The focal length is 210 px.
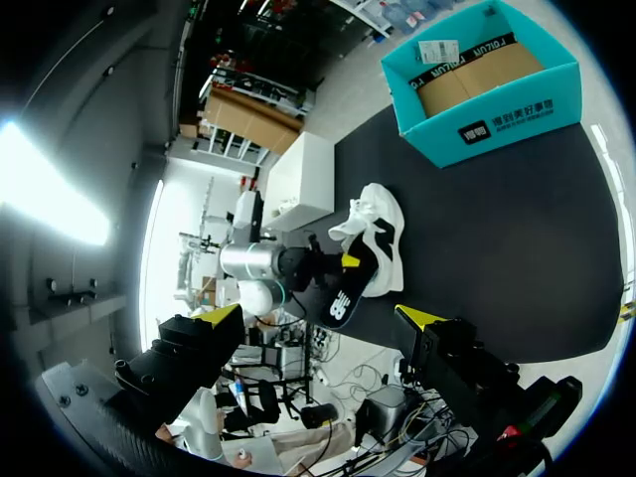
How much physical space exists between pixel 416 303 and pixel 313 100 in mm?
3674

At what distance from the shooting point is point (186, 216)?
410.0cm

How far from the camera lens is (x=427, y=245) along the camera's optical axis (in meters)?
0.416

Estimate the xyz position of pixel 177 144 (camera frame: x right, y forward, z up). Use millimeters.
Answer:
(-3585, 4069, 2265)

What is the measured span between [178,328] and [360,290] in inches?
14.10

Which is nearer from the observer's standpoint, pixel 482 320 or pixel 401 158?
pixel 482 320

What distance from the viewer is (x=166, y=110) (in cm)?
305.8

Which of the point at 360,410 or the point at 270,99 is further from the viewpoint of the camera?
the point at 270,99

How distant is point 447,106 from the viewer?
1.236 feet

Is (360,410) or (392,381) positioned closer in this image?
(360,410)

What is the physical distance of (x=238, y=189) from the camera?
4.946m

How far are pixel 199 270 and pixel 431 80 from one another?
4.435 m

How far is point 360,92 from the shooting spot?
6.802 ft

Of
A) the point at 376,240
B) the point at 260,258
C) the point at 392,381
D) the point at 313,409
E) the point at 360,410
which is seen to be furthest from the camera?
the point at 313,409

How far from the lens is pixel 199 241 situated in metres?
1.632

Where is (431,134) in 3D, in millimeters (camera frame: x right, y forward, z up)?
(197, 303, 176)

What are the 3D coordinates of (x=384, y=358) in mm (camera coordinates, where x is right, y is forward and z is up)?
(455, 1252, -874)

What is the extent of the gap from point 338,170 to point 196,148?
5.192m

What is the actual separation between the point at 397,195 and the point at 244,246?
0.431 meters

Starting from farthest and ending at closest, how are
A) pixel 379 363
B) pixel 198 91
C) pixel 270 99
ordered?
pixel 198 91 → pixel 270 99 → pixel 379 363

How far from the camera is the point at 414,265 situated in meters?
0.436

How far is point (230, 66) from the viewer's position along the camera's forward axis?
7.704 ft

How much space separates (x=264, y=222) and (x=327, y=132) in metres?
2.061
